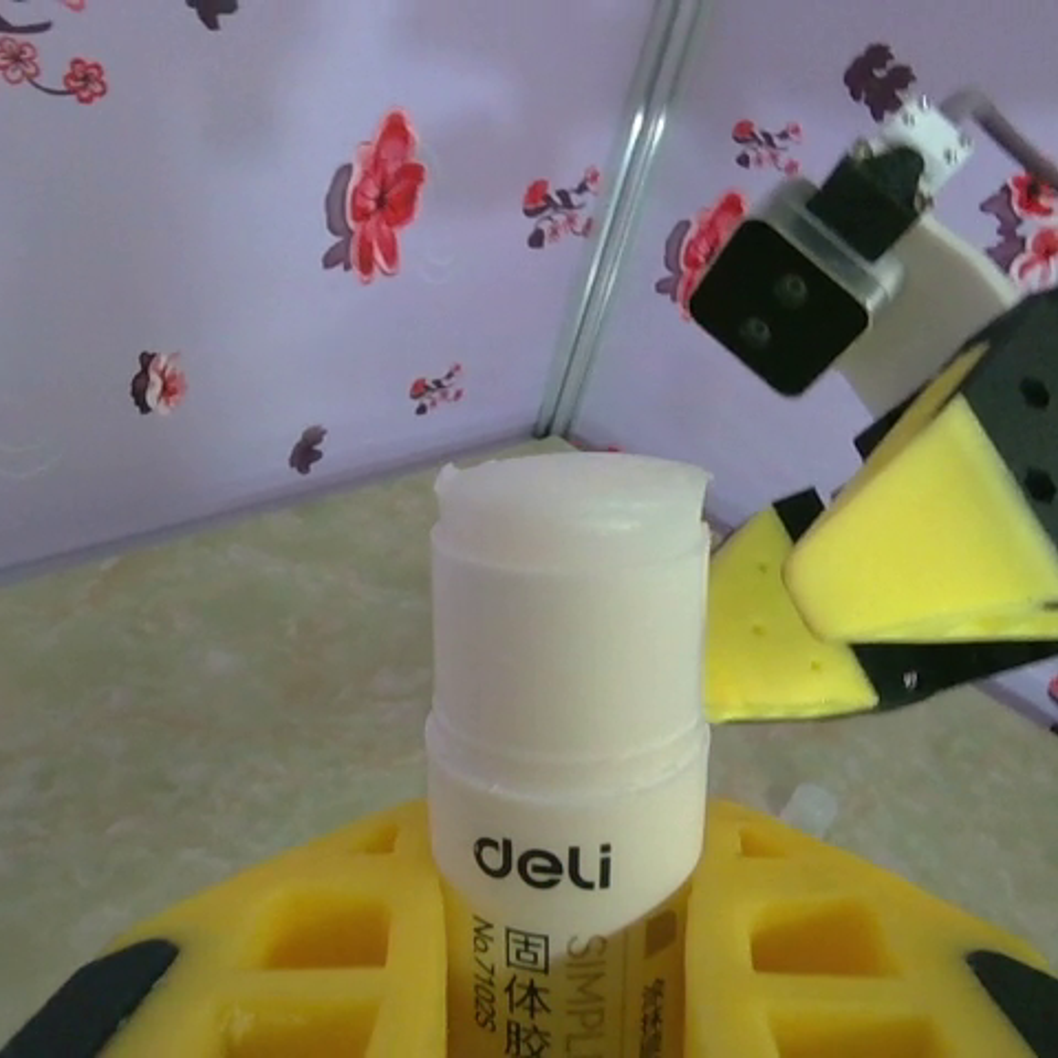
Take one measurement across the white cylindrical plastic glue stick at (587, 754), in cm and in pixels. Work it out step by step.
True span ≈ 2.3 cm
Opposite edges: (428, 754), (706, 754)
Apparent span = 706 − 428 = 278 px
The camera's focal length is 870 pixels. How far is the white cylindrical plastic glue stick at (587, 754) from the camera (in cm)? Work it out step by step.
Depth = focal length × true span ÷ apparent span = 870 × 2.3 ÷ 278 = 7.2 cm
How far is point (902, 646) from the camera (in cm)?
22.3
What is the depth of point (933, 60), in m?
0.655
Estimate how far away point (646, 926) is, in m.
0.071
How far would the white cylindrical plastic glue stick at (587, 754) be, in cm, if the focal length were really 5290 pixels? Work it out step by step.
Depth = focal length × true span ÷ apparent span = 5290 × 2.3 ÷ 278 = 43.8 cm
